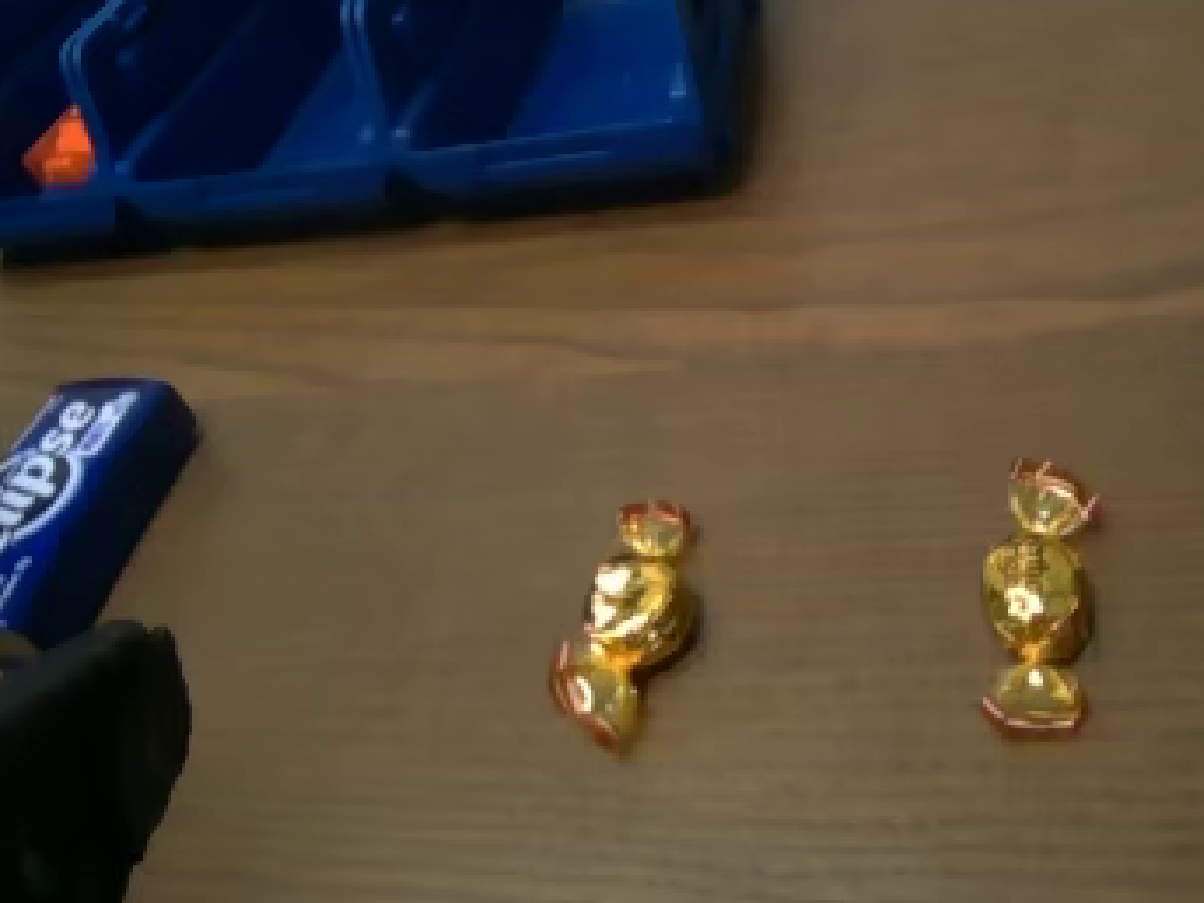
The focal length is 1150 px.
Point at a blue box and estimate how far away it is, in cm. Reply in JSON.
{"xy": [26, 565], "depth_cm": 27.4}
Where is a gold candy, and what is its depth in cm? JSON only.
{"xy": [642, 610], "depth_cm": 24.2}
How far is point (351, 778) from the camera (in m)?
0.240
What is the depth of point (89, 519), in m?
0.289
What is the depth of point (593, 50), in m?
0.447
